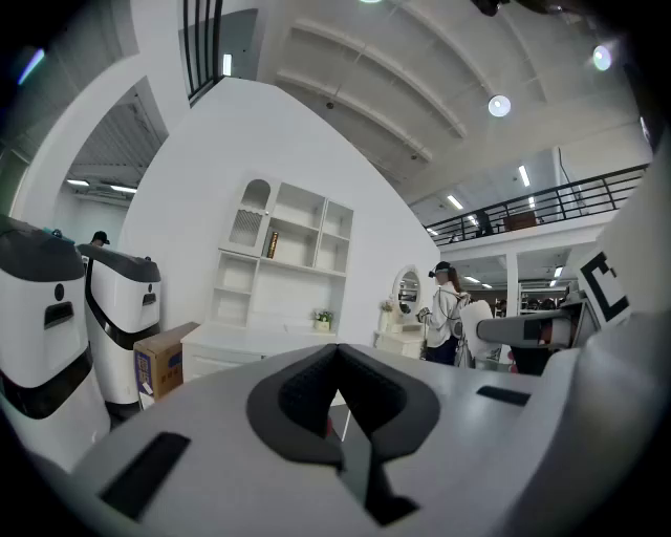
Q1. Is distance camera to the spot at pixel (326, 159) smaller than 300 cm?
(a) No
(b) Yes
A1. (b)

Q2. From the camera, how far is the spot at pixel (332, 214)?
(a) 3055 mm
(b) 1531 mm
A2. (b)

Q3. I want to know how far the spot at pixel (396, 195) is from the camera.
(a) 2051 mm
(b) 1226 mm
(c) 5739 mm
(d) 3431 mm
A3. (a)

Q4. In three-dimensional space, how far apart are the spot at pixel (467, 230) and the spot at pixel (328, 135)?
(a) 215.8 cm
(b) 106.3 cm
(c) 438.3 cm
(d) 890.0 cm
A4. (c)

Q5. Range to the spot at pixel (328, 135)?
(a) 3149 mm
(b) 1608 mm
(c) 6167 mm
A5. (b)

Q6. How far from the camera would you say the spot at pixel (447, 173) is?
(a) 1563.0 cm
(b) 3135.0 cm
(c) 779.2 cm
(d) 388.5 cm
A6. (d)

